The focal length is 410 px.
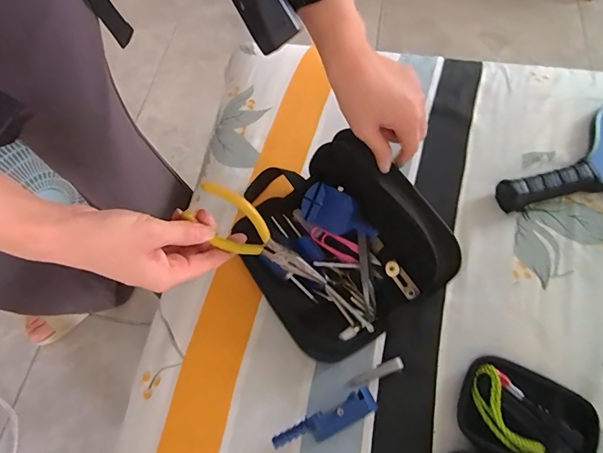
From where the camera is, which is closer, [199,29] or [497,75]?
[497,75]

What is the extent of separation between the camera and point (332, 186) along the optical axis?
47.4cm

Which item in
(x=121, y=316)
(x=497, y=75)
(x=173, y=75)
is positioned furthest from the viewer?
(x=173, y=75)

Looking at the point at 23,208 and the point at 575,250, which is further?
the point at 575,250

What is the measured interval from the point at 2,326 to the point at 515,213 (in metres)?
0.97

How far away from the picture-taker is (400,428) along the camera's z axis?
1.337 feet

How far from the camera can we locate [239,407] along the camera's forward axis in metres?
0.42

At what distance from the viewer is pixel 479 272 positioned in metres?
0.47

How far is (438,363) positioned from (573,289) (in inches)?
7.23

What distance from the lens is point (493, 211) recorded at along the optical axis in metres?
0.51

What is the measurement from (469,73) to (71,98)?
1.705ft

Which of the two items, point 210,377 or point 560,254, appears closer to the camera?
point 210,377

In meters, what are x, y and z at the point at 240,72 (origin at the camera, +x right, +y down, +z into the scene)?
(-0.093, -0.237, 0.636)

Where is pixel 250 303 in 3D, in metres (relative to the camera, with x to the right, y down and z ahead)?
(-0.058, 0.087, 0.463)

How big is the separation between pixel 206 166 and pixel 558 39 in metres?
1.24

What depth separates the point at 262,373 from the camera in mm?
430

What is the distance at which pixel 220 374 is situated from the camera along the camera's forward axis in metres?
0.44

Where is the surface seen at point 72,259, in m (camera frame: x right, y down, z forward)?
(-0.152, 0.022, 0.274)

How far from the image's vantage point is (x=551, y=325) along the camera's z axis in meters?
0.45

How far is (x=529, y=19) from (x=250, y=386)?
137.3cm

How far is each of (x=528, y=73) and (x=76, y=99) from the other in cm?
60.6

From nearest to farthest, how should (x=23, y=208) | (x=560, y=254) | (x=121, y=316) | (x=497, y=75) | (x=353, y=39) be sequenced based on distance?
(x=23, y=208), (x=353, y=39), (x=560, y=254), (x=497, y=75), (x=121, y=316)

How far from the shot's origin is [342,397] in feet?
1.38
